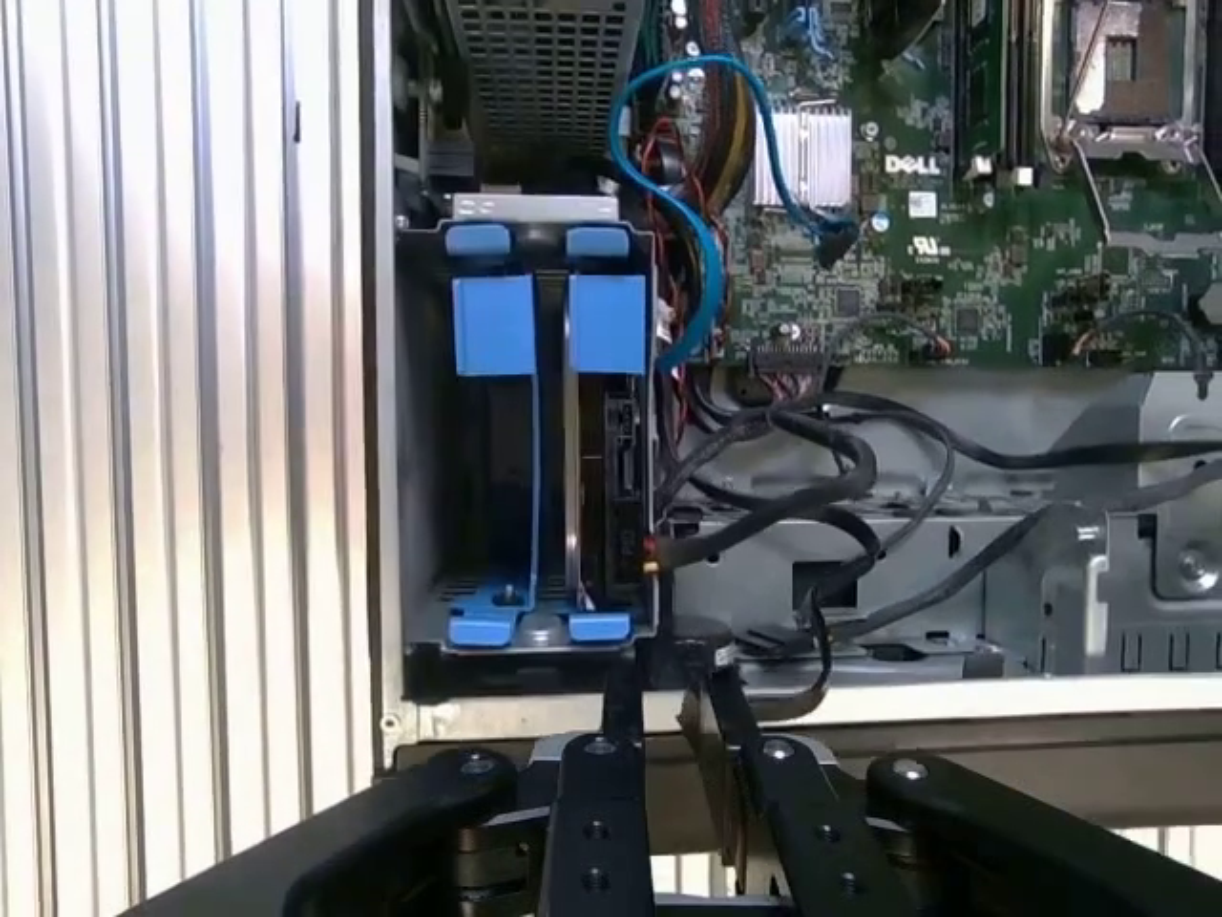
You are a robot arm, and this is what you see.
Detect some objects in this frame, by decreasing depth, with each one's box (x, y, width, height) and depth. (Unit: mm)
green motherboard: [712, 0, 510, 369], 354 mm
black cable: [813, 311, 132, 84], 348 mm
black cable: [684, 369, 49, 65], 345 mm
silver heat sink: [752, 107, 101, 101], 336 mm
black cable: [811, 413, 144, 191], 269 mm
black cable: [657, 380, 225, 178], 268 mm
silver heat sink: [445, 0, 198, 159], 237 mm
black cable: [750, 604, 84, 120], 200 mm
open metal computer case: [367, 0, 855, 785], 198 mm

